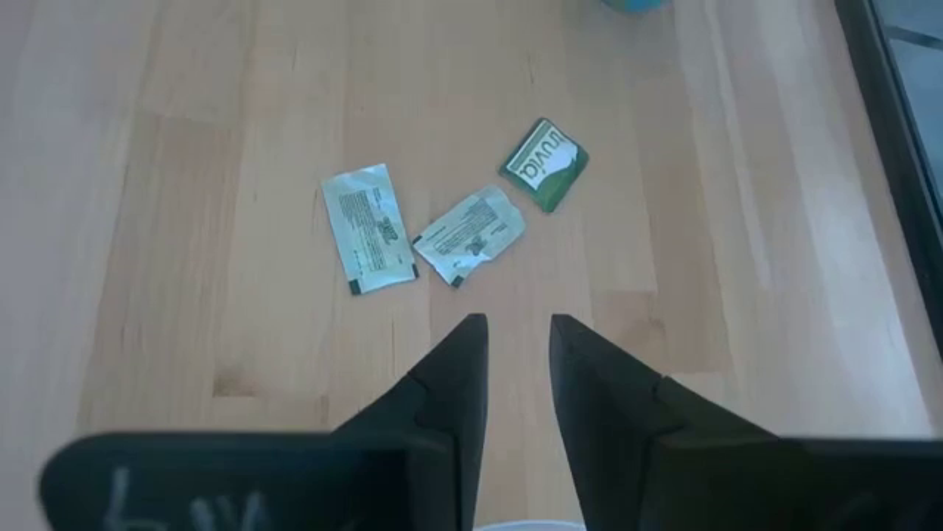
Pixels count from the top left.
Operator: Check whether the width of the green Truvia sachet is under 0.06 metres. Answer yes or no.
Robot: yes
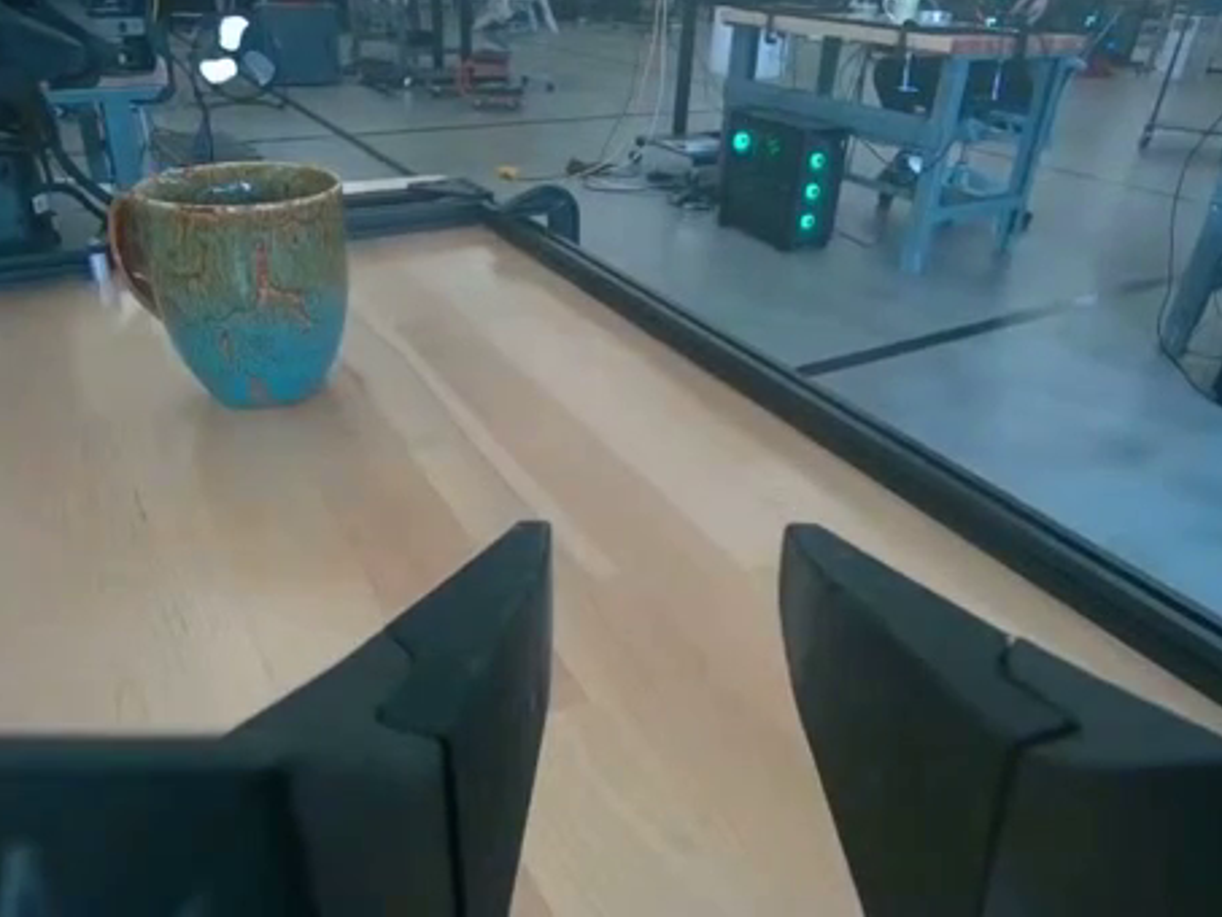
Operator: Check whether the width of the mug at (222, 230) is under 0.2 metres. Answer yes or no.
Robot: yes
